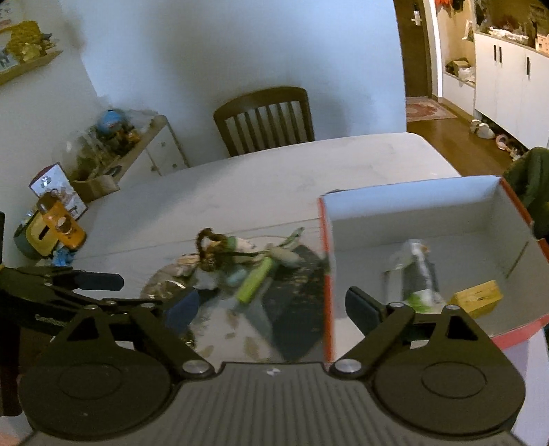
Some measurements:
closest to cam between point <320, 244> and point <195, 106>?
Point <320, 244>.
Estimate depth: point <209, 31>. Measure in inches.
Approx. 38.4 inches.
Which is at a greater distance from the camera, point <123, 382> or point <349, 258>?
Point <349, 258>.
